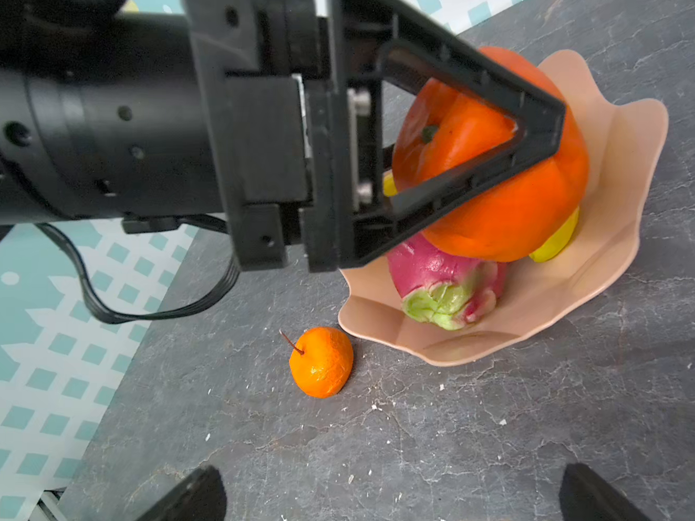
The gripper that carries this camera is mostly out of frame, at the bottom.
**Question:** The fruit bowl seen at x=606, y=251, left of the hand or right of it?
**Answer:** right

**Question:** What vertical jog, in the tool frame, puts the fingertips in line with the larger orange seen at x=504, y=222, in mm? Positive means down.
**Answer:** -43

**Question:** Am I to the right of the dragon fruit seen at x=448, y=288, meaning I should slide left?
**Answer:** No.

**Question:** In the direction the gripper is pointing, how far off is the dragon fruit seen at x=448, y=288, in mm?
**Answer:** 130

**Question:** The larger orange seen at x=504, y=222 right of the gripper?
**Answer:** Yes.

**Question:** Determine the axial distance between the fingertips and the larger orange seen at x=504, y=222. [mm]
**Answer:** 84

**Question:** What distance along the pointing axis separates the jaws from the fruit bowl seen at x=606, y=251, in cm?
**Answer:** 12.3

